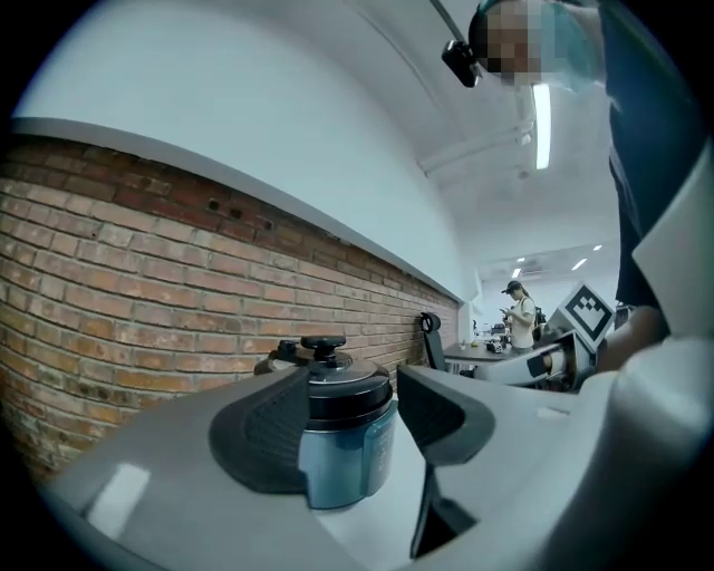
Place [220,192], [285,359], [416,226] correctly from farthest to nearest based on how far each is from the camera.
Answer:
[416,226], [220,192], [285,359]

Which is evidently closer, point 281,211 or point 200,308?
point 200,308

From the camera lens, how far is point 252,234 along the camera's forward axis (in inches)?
19.52

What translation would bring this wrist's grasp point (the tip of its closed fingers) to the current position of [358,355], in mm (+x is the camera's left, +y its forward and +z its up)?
(-3, 677, -292)

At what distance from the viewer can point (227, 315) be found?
416 mm

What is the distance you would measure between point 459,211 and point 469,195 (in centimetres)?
42.1

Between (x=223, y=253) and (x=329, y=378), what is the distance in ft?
1.553

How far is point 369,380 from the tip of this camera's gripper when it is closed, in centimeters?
14.8

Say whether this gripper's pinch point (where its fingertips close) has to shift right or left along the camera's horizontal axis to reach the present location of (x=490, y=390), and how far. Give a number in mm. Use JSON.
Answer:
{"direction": "right", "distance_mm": 42}

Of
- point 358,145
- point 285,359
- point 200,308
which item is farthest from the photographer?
point 358,145

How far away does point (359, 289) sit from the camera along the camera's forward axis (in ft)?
2.787

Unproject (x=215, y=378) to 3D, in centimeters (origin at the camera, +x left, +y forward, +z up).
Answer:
(39.8, 35.7, -26.6)

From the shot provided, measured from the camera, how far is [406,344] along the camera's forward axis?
3.777 feet

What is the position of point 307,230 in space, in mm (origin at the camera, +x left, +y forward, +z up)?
(202, 660, 226)

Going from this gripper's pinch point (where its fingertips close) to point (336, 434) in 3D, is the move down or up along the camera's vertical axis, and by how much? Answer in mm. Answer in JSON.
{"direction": "down", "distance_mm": 125}

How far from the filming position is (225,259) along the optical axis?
1.409ft

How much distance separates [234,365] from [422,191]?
188.1 cm

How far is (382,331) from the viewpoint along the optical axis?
0.946 m

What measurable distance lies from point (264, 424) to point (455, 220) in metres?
3.606

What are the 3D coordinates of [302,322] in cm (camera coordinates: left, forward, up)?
(19.8, 59.9, -14.1)

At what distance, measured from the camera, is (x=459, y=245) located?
2717mm

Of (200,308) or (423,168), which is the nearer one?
(200,308)

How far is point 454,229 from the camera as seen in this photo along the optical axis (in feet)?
8.676

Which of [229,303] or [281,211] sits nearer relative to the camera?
[229,303]

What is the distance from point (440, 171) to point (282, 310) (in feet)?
7.341

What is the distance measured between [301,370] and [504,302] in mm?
5292

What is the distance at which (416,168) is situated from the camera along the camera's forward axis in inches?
59.04
